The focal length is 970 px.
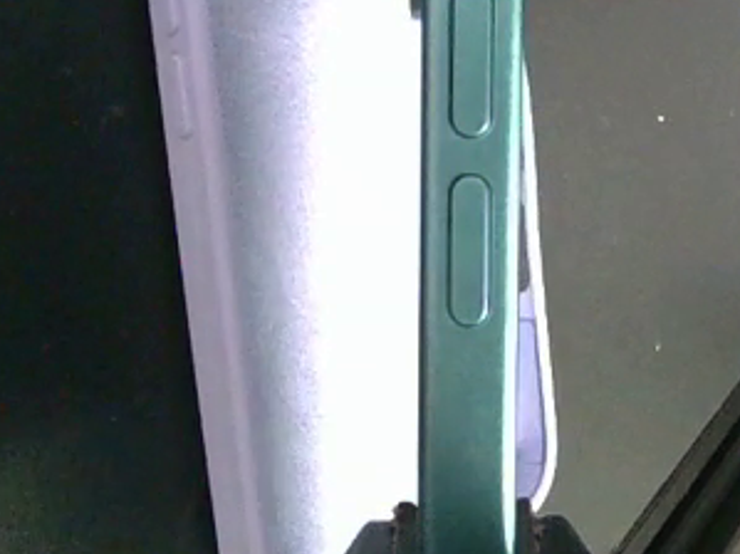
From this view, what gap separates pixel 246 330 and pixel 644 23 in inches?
5.80

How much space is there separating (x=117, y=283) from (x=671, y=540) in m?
0.196

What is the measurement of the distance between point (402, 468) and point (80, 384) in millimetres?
66

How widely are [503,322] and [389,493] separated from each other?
10.8 centimetres

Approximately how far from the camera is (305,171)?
159 mm

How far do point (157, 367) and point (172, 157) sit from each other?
3.0cm

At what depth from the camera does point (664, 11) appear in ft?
0.817

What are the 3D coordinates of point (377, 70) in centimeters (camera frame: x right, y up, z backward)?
(0.1, 3.6, -16.9)

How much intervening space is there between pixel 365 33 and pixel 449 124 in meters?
0.097

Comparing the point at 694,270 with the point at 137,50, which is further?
the point at 694,270

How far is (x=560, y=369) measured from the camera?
0.220 meters

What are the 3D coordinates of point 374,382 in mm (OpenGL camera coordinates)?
(1, -18, -173)

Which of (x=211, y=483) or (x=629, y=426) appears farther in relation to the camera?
(x=629, y=426)

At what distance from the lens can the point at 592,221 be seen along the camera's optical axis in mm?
227

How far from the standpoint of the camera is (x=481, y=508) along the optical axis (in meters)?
0.079

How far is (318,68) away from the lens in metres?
0.160

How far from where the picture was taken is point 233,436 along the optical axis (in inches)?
5.79

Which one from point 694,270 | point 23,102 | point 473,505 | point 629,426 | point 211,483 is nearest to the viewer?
point 473,505

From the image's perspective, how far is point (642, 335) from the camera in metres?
0.248

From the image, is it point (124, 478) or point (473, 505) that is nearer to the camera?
point (473, 505)

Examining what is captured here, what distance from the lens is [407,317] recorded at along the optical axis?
178mm

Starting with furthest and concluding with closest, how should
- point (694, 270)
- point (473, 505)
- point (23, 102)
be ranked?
point (694, 270) → point (23, 102) → point (473, 505)

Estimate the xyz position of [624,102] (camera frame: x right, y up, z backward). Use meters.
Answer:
(0.064, 0.044, -0.237)
